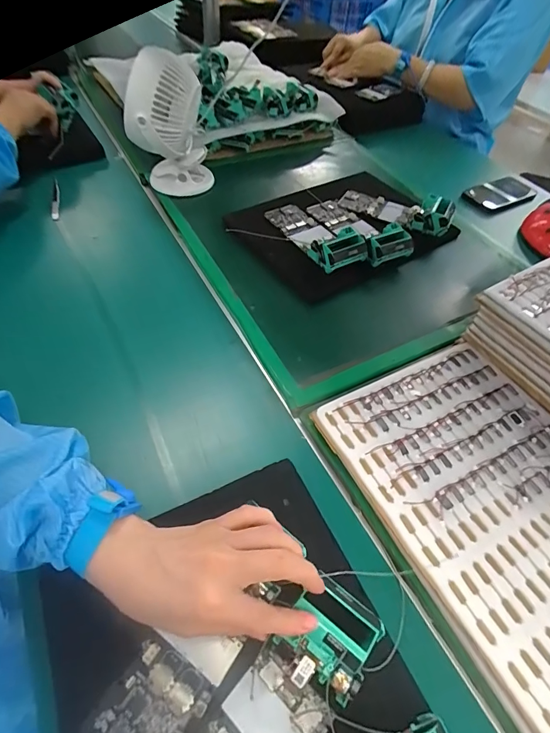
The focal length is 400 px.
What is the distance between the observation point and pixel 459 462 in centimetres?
40.3

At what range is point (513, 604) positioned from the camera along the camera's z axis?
32.7 cm

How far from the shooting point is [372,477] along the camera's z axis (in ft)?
1.267

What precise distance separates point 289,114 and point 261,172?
0.380ft

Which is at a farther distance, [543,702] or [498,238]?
[498,238]

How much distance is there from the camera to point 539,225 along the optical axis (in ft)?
2.246

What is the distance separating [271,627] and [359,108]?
0.997 m

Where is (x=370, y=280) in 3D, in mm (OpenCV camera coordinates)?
(147, -134, 614)

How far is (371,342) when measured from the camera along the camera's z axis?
62.2 cm

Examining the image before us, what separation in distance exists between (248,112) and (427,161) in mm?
515

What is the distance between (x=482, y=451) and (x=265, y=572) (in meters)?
0.264

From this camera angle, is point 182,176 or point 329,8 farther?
point 329,8

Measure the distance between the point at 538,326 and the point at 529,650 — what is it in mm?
295

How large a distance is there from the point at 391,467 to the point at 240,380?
1.499ft

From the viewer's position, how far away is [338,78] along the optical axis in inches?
35.77

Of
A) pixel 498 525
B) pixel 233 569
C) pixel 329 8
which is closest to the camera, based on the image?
pixel 233 569

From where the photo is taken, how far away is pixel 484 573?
13.40 inches

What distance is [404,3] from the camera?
2.984 feet

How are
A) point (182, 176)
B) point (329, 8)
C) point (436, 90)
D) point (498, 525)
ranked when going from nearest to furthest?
1. point (498, 525)
2. point (182, 176)
3. point (436, 90)
4. point (329, 8)

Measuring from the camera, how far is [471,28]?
852mm

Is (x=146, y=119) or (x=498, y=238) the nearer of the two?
(x=146, y=119)

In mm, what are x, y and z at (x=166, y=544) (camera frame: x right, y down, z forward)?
(-80, 132, 294)

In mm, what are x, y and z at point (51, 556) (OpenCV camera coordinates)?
(-161, 138, 288)
